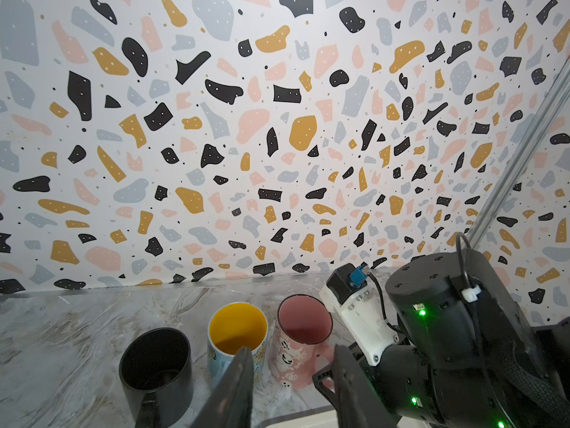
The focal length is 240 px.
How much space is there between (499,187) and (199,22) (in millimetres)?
833

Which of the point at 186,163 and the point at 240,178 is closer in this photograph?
the point at 186,163

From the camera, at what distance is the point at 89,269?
1.631 feet

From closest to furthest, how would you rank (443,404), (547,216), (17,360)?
(443,404) < (17,360) < (547,216)

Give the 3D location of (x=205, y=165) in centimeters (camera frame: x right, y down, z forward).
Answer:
(-14.9, -8.4, 46.2)

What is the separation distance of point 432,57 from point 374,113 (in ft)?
0.476

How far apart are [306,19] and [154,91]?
263mm

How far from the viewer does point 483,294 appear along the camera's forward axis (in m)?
0.144

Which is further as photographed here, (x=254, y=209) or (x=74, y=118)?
(x=254, y=209)

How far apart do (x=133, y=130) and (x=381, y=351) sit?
1.514ft

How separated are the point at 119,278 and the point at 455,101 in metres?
0.818

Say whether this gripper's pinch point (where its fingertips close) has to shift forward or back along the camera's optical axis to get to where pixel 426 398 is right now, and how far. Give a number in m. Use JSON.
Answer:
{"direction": "forward", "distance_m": 0.094}

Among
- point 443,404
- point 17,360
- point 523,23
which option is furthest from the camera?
point 523,23

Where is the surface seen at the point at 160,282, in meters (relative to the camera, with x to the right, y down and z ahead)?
(-0.283, 0.147, 0.553)

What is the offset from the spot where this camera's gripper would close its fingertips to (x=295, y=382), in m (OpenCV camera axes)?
(0.015, 0.196, 0.280)

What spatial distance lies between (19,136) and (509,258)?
110.6 centimetres

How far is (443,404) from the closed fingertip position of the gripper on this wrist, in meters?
0.166

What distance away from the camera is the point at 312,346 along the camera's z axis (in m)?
0.328

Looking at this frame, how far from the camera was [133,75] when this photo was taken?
0.375 m

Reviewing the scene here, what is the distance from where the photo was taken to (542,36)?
0.515 m

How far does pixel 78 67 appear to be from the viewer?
356 mm

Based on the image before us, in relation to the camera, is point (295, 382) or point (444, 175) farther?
point (444, 175)

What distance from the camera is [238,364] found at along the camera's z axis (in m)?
0.081

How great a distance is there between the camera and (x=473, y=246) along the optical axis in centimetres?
75.1

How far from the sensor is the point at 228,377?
7.5 cm

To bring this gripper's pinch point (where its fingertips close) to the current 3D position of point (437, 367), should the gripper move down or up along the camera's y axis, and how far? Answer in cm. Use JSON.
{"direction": "down", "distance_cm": 5.0}

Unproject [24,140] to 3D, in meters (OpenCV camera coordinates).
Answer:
(-0.385, -0.101, 0.377)
